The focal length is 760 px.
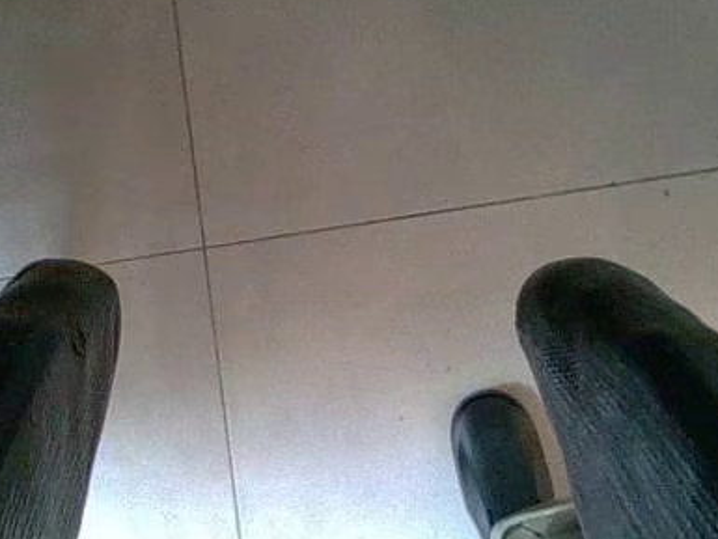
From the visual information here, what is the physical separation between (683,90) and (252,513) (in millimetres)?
506

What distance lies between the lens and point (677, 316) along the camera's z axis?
8.4 centimetres

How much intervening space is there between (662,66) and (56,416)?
66.2 centimetres

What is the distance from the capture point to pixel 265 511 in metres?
0.65

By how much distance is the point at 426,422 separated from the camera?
646 millimetres

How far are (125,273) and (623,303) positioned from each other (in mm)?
631

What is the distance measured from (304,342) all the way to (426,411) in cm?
11.7

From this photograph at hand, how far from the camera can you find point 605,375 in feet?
0.27

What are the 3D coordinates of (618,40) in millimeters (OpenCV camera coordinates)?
(213, -190, 648)

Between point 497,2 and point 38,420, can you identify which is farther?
point 497,2

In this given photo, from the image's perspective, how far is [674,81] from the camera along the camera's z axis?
25.40 inches

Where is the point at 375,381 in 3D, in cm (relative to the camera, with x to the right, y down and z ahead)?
(1.3, 9.6, 65.0)

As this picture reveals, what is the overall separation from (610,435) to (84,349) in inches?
2.27

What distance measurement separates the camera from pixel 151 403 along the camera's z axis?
2.178ft

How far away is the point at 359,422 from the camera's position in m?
0.65

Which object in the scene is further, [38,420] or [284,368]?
[284,368]

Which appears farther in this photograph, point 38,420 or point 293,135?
point 293,135

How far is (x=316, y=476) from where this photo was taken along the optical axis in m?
0.65

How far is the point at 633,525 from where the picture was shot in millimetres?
78

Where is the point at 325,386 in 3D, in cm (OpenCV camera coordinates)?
(-3.0, 10.2, 65.2)

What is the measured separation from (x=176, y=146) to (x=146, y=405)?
23.5cm
